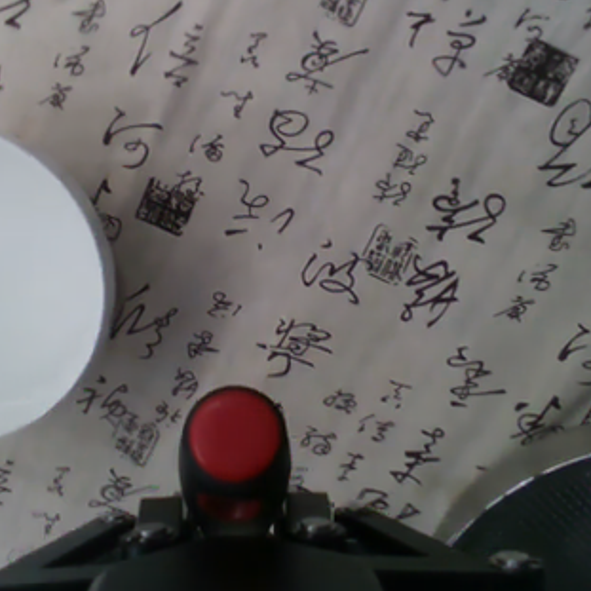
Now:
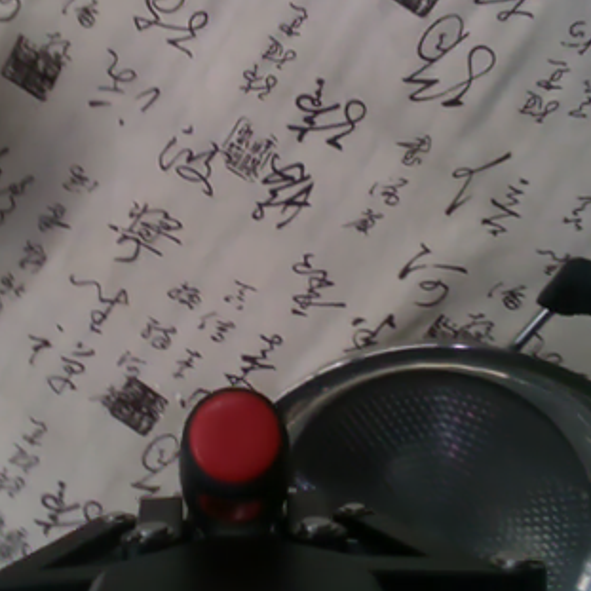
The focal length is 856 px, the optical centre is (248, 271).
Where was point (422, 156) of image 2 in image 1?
[569, 240]
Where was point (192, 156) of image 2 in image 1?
[334, 269]
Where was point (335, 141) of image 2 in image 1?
[476, 236]
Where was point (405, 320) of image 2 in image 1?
[570, 399]
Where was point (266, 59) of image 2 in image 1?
[398, 167]
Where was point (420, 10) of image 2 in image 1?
[548, 99]
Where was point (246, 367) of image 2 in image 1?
[410, 463]
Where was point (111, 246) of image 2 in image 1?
[261, 363]
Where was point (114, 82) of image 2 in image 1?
[249, 209]
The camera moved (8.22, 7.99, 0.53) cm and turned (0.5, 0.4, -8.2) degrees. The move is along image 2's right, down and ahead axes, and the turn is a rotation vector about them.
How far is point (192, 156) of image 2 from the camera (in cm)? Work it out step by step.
In image 1: (334, 269)
Lens distortion: small
With the camera's turn undone = (334, 269) rotated by (-0.5, -0.4, 8.2) degrees = (327, 288)
Disparity in x = 327 - 192 = 135 px
Pixels from centre = 327 - 248 = 79 px
Depth = (focal length * move right - pixels from centre * move ahead) / disparity = (856 * 8.22 - 79 * 0.53) / 135 = (7036.32 - 41.87) / 135 = 6994.45 / 135 = 51.8 cm
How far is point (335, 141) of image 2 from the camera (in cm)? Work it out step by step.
In image 1: (476, 236)
Lens distortion: small
With the camera's turn undone = (476, 236) rotated by (-0.5, -0.4, 8.2) degrees = (472, 276)
Disparity in x = 472 - 335 = 137 px
Pixels from centre = 472 - 248 = 224 px
Depth = (focal length * move right - pixels from centre * move ahead) / disparity = (856 * 8.22 - 224 * 0.53) / 137 = (7036.32 - 118.72) / 137 = 6917.6 / 137 = 50.5 cm
